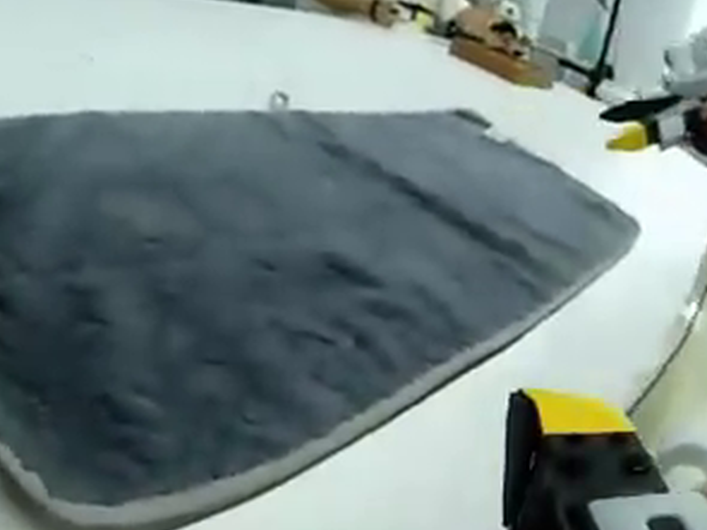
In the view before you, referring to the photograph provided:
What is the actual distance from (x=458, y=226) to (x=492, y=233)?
33mm

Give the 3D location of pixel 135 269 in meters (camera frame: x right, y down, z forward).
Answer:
(-0.110, 0.004, 0.243)

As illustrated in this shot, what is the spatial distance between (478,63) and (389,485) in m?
1.40

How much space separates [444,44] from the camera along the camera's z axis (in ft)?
5.32

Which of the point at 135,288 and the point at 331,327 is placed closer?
the point at 135,288

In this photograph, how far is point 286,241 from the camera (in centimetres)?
31.4

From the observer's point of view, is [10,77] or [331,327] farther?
[10,77]

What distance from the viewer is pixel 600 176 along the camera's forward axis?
0.75 metres

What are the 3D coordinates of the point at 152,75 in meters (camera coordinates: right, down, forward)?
(-0.217, -0.208, 0.500)

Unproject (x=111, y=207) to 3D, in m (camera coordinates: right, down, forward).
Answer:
(-0.143, -0.032, 0.276)

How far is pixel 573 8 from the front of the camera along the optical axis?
192.88 inches

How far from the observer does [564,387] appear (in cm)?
29.2

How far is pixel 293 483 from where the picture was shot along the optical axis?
0.616 feet

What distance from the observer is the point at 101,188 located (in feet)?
0.94

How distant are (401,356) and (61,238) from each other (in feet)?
0.62

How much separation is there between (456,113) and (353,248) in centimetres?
48.3

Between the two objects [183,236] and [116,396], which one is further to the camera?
[183,236]

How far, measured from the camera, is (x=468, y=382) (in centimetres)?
27.1

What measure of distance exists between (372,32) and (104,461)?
1362mm

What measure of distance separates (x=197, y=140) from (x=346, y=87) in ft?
1.18

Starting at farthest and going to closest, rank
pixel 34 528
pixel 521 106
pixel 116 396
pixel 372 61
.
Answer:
pixel 521 106, pixel 372 61, pixel 116 396, pixel 34 528

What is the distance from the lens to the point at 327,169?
1.384 ft

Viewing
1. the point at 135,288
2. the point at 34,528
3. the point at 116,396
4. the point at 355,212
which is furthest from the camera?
the point at 355,212
